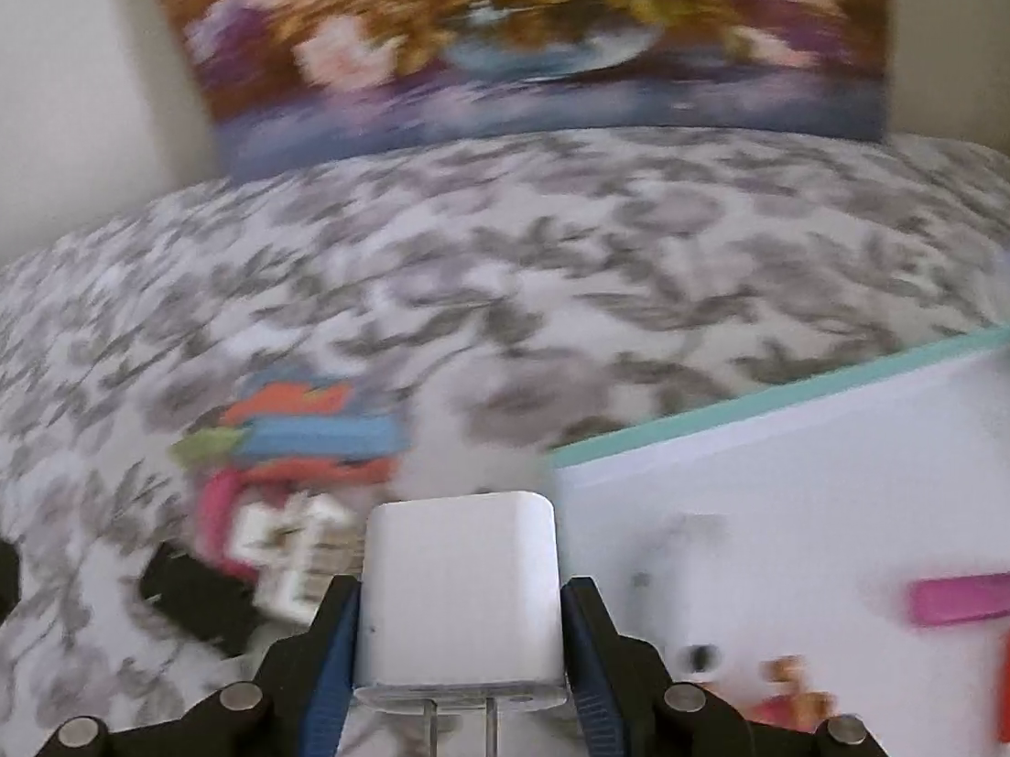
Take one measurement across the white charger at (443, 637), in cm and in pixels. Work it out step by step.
True span ~ 4.0 cm
Endpoints: (357, 643), (561, 629)
Span in pixels = sqrt((561 - 357)**2 + (643 - 629)**2) = 204 px
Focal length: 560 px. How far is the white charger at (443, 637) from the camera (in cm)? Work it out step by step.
Distance from the camera = focal length * true span / span in pixels = 560 * 4.0 / 204 = 11.0 cm
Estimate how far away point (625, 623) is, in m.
0.198
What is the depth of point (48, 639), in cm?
25.3
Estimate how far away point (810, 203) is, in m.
0.293
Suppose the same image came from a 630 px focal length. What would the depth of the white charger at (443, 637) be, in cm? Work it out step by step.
Distance from the camera = focal length * true span / span in pixels = 630 * 4.0 / 204 = 12.4 cm
